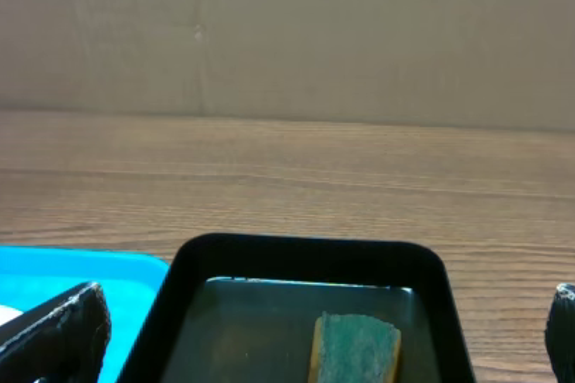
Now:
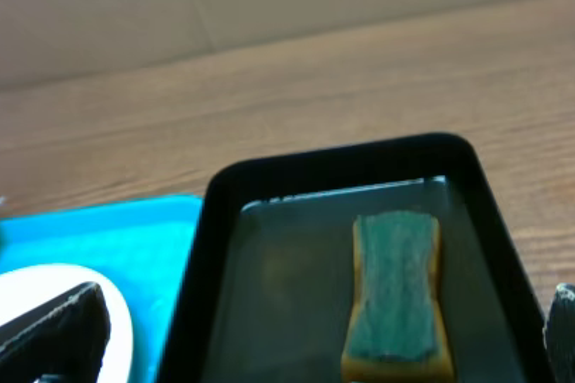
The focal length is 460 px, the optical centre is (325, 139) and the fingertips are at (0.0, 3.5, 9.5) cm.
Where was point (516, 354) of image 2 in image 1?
out of view
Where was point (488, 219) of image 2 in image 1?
[449, 341]
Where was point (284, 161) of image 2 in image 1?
[260, 242]
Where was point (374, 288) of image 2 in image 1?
out of view
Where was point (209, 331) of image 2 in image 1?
out of view
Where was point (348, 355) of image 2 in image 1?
out of view
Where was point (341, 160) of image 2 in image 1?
[314, 252]
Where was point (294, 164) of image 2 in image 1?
[269, 247]
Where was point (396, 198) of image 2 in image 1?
[361, 301]
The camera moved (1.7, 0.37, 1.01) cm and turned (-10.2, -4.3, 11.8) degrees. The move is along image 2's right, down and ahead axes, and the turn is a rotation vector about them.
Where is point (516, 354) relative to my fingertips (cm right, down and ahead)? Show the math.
Same point in image 1: out of view, so can't triangulate
Depth ≈ 23.2 cm
Right of the camera ≈ 9.8 cm
Down from the camera ≈ 10.9 cm
From the fingertips = (right, down, depth) − fingertips = (9.8, 10.9, 23.2) − (0.0, 3.5, 9.5) = (9.8, 7.4, 13.7) cm
Is that point where the fingertips would close? no
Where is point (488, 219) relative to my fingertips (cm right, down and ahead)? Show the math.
Same point in image 1: (449, 341)
Lens distortion: small
Without the rotation = (449, 341) rotated by (10.2, 4.3, -11.8) degrees = (509, 222)
Disparity in x = 509 − 488 = 21 px
Pixels from centre = 509 − 325 = 184 px
Depth = (focal length × move right − pixels from centre × move ahead) / disparity = (460 × 1.7 − 184 × 1.01) / 21 = (782 − 185.84) / 21 = 596.16 / 21 = 28.4 cm
Right of the camera = (x − centre x) × depth / focal length = (488 − 325) × 28.4 / 460 = 10.1 cm
Down from the camera = (y − centre y) × depth / focal length = (219 − 139) × 28.4 / 460 = 4.9 cm
From the fingertips = (right, down, depth) − fingertips = (10.1, 4.9, 28.4) − (0.0, 3.5, 9.5) = (10.1, 1.4, 18.9) cm
Is that point where the fingertips would close? no
